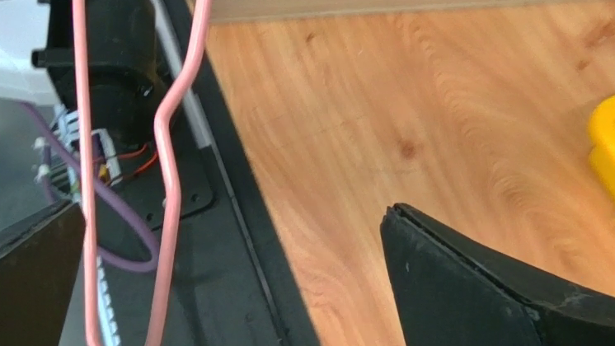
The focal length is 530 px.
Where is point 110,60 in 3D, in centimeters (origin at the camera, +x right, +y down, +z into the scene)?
(-12.4, -7.0, 31.6)

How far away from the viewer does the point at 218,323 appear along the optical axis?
39.2 cm

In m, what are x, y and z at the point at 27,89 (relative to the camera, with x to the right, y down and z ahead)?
(-0.184, -0.055, 0.324)

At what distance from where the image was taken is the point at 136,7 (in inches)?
13.44

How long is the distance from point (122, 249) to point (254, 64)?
19.4cm

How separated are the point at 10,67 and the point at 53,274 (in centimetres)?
23.9

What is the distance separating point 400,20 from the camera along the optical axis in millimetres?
459

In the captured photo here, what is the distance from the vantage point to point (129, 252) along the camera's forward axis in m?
0.415

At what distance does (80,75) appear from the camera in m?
0.312

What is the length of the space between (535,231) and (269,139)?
0.204 meters

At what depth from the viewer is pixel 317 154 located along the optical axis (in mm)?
429

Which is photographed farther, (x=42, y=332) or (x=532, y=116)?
(x=532, y=116)

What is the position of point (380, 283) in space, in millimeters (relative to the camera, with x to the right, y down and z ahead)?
(50, 78, 391)

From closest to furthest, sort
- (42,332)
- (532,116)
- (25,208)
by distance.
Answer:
1. (42,332)
2. (532,116)
3. (25,208)

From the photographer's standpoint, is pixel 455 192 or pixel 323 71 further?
pixel 323 71

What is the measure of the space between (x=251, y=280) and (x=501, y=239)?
0.587 feet

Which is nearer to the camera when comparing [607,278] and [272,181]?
[607,278]

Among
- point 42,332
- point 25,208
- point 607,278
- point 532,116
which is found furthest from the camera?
point 25,208

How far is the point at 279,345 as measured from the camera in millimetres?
383

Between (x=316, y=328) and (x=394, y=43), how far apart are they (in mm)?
237

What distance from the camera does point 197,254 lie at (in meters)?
0.411

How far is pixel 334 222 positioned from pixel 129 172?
17.4 cm

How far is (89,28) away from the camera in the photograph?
1.054 feet
